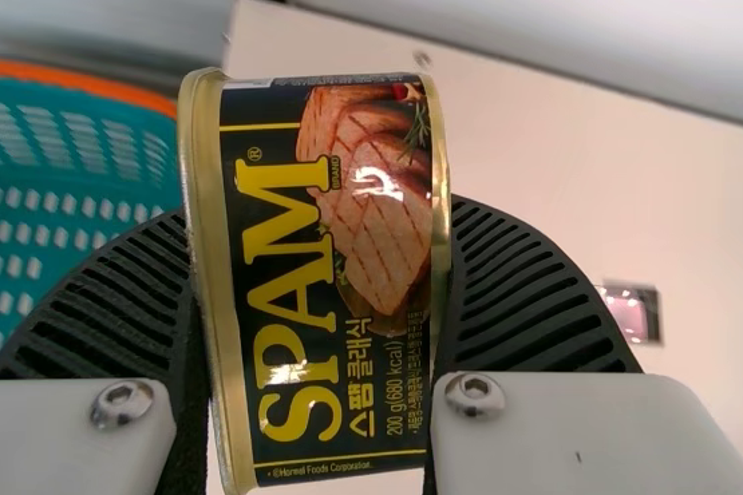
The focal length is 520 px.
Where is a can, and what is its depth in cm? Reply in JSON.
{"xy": [317, 182], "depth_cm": 9.4}
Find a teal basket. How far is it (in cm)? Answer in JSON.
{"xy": [52, 169], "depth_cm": 54.7}
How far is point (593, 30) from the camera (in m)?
0.522
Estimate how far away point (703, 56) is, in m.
0.553
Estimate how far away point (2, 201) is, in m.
0.543
